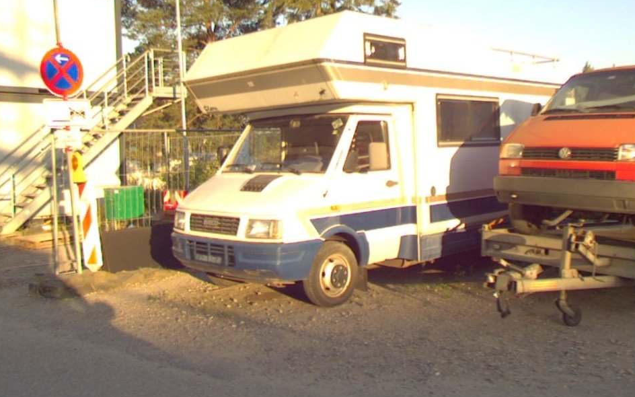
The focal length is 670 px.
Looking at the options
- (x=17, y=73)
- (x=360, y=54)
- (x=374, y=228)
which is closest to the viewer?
(x=360, y=54)

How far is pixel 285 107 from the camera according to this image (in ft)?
24.7

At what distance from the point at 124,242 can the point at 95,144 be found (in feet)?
21.6

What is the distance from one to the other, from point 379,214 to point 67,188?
33.3 ft

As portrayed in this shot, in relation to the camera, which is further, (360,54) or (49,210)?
(49,210)

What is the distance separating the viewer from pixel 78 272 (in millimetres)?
9635

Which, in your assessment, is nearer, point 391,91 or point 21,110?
point 391,91

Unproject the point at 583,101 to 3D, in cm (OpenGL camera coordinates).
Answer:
(288, 102, -726)

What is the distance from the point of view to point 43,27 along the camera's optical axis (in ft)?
48.1

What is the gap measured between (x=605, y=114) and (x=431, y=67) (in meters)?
1.99

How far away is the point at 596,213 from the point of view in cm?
663

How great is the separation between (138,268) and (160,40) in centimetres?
2753

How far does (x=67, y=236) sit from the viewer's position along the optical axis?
1275 centimetres

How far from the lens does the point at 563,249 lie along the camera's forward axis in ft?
21.8

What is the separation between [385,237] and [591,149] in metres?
2.32

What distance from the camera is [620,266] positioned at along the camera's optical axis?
6.30 metres

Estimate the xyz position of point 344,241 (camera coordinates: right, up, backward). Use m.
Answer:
(0.29, -0.45, -7.35)

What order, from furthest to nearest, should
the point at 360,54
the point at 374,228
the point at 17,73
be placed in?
the point at 17,73, the point at 374,228, the point at 360,54

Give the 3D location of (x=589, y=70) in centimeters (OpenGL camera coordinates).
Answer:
(304, 138, -749)

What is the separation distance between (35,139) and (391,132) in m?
9.80

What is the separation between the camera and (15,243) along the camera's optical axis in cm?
1242

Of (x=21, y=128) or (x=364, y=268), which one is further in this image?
(x=21, y=128)

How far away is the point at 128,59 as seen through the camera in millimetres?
16260
